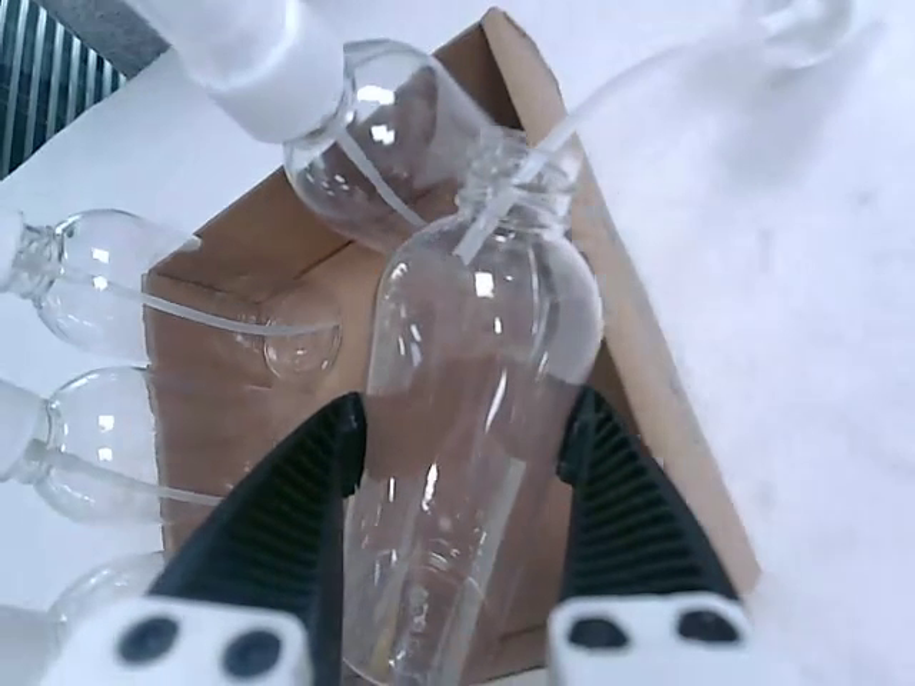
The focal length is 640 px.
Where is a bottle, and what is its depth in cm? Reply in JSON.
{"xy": [483, 343], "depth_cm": 12.2}
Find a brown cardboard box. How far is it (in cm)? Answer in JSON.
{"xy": [280, 249], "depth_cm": 24.0}
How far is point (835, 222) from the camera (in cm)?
17.0
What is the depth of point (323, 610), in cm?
8.3
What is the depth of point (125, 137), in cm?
37.7
